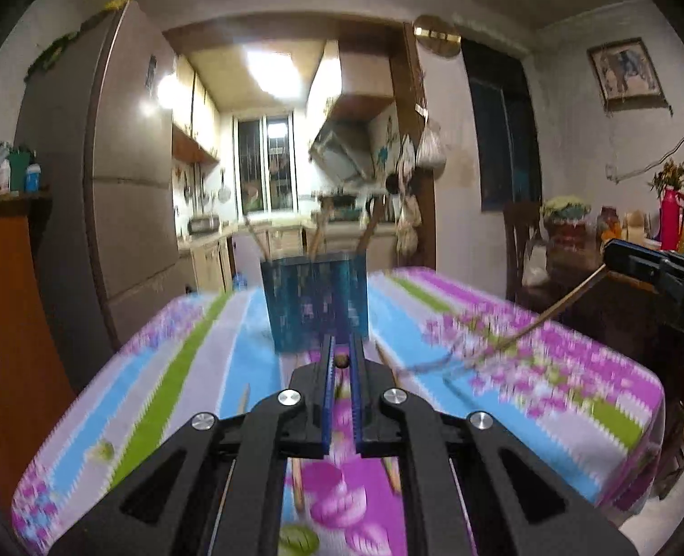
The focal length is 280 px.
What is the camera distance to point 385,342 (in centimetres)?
40.9

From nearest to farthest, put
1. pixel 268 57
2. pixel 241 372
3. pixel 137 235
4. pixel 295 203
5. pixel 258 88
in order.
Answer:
pixel 241 372 → pixel 137 235 → pixel 268 57 → pixel 258 88 → pixel 295 203

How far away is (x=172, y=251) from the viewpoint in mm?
1015

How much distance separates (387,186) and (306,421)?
155.4 centimetres

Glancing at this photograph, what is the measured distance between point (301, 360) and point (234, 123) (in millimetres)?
3538

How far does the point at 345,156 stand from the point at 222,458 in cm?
249.8

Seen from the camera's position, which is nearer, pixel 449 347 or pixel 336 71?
pixel 449 347

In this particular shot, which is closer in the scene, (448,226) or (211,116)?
(448,226)

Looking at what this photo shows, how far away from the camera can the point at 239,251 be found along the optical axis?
2.880m

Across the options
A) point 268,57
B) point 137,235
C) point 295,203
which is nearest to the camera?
point 137,235

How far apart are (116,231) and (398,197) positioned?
61.76 inches

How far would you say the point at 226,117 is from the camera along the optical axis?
287.1cm

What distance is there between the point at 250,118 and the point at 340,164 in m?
1.583

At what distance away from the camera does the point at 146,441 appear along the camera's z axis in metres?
0.199

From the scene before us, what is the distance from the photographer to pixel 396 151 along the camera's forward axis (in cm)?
172.4

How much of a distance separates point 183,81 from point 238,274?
2.063m

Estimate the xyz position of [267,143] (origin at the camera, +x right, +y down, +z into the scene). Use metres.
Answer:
(-0.954, -1.725, 3.185)

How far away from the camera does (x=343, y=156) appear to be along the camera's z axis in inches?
91.35

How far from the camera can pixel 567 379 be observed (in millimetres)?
238

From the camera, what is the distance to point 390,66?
142.4cm

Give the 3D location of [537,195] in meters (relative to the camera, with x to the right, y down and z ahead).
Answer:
(1.569, -0.658, 1.747)

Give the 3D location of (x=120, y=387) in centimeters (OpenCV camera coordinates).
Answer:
(-32.3, 16.0, 28.4)

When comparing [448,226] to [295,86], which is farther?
[295,86]
